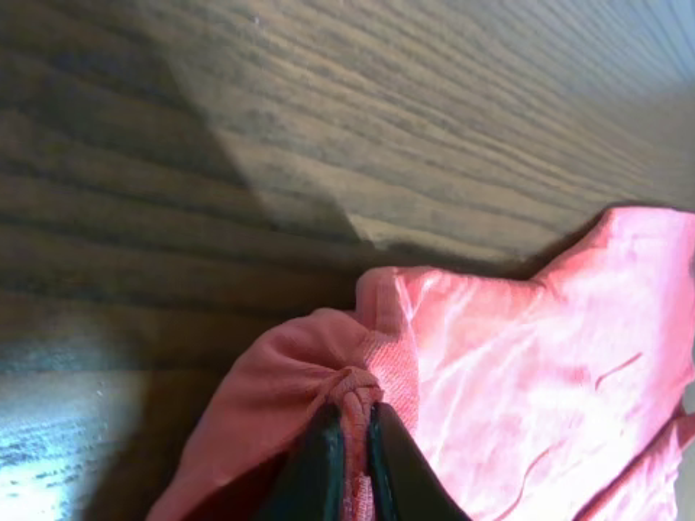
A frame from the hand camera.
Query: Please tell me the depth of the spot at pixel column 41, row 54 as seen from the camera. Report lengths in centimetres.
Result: 9.1
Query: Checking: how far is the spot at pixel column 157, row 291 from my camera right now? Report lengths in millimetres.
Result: 113
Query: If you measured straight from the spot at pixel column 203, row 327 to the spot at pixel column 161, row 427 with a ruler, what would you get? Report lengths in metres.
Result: 0.027
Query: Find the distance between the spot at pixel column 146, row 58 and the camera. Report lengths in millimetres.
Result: 104
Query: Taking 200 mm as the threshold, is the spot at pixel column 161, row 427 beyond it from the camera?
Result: No
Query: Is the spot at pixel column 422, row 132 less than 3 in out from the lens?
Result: No
